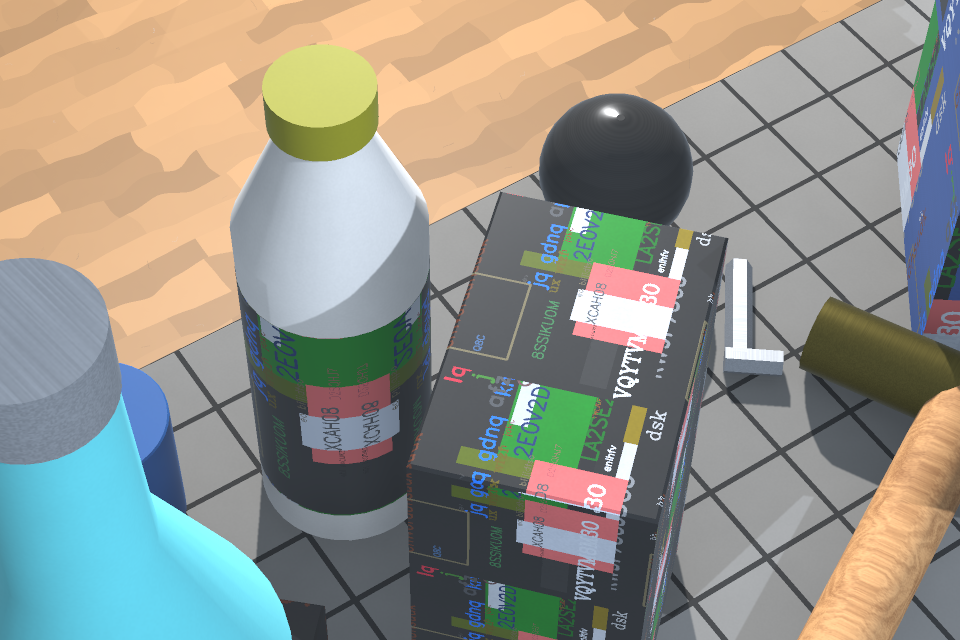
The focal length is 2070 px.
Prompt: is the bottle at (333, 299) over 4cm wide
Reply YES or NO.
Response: YES

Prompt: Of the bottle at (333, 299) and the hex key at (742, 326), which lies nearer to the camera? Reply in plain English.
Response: It's the bottle.

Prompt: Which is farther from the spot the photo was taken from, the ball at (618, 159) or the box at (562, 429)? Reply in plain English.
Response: The ball is the farther one.

